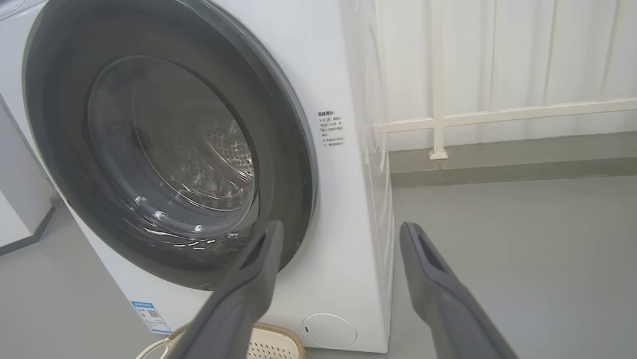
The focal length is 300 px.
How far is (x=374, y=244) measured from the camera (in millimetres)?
464

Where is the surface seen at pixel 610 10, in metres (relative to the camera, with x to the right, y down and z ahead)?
(0.953, -0.554, 0.938)

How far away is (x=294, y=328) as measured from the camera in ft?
1.930

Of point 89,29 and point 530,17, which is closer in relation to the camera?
point 89,29

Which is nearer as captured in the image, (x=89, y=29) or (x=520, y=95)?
(x=89, y=29)

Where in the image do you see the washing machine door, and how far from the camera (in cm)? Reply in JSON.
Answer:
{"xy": [61, 146], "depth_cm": 50.7}

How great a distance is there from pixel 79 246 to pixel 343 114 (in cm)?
153.5

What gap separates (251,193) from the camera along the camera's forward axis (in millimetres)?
494

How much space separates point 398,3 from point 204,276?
3.655 feet

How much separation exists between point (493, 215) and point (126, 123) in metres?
1.012

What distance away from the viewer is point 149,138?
1.742 ft

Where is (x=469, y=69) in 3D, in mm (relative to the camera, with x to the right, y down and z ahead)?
(571, -417, 1144)

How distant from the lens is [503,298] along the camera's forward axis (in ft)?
2.121

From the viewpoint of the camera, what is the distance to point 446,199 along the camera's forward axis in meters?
1.098

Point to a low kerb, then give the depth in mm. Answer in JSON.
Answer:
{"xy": [550, 152], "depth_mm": 1104}

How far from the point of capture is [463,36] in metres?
1.106

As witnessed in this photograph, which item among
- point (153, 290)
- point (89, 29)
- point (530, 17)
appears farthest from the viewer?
point (530, 17)

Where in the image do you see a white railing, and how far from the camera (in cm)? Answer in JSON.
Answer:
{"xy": [490, 112], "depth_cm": 116.4}

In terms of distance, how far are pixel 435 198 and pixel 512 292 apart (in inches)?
19.88

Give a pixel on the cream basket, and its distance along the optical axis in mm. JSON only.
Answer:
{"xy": [275, 342], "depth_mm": 543}

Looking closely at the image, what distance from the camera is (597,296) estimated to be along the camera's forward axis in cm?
59.5
